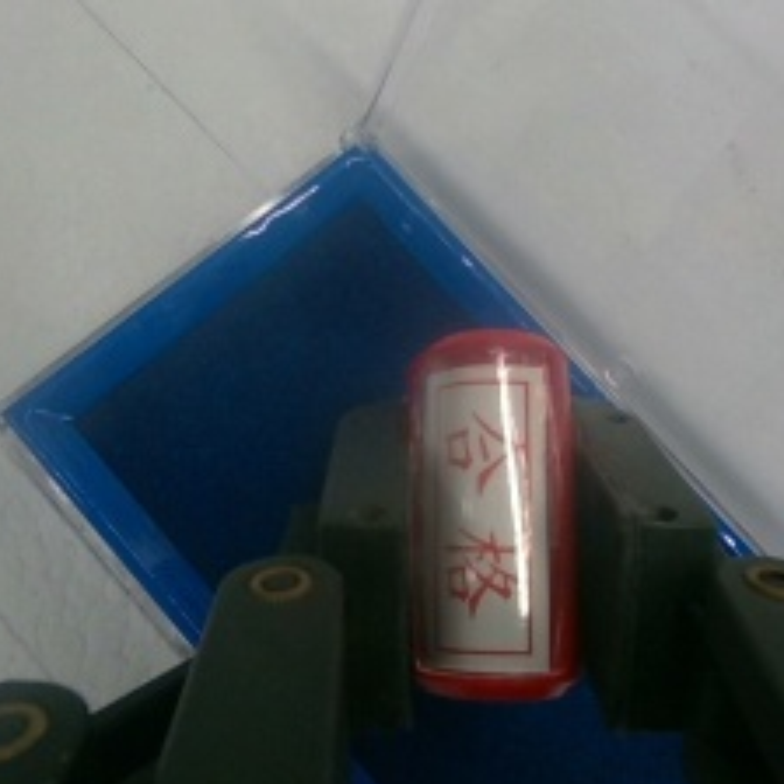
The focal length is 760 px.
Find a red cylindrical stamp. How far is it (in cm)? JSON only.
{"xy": [491, 379], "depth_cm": 9.0}
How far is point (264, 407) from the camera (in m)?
0.14
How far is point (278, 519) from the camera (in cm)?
13.1
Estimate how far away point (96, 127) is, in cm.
15.9
